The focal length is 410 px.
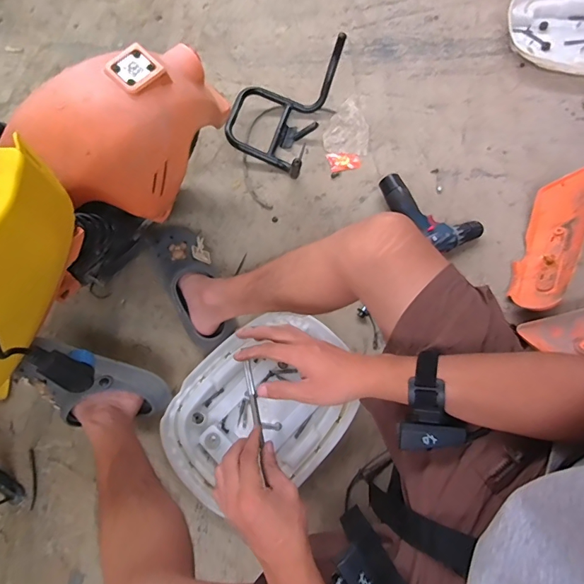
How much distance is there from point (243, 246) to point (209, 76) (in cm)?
47.7

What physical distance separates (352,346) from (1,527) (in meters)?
0.690

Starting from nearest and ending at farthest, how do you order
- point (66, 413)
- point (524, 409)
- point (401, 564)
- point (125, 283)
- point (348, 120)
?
point (524, 409) → point (401, 564) → point (66, 413) → point (125, 283) → point (348, 120)

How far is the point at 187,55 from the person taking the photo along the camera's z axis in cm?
59.9

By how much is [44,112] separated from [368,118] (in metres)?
0.702

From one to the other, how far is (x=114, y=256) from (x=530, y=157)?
35.70 inches

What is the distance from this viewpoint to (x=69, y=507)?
2.320 feet

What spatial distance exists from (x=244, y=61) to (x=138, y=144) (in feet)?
2.090

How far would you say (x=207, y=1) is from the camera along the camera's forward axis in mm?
1104

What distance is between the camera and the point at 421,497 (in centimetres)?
43.9

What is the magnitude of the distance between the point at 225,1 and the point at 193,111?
0.704 m

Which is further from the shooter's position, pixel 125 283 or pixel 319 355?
pixel 125 283

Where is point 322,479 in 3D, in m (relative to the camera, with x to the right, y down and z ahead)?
(0.054, 0.330, 0.721)

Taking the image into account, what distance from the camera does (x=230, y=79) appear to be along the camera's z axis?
1.020 m

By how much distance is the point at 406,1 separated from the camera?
1100mm

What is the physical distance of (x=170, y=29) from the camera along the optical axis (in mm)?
1080

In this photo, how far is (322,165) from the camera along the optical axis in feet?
3.063

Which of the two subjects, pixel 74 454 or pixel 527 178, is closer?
pixel 74 454

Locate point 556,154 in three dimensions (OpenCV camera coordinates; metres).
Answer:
(0.601, -0.312, 0.932)

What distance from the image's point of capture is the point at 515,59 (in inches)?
40.09

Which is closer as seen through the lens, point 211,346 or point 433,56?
point 211,346

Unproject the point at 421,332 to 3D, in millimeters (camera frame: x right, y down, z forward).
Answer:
(153, 48, 483)

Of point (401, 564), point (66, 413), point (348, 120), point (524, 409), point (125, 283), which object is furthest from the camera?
point (348, 120)
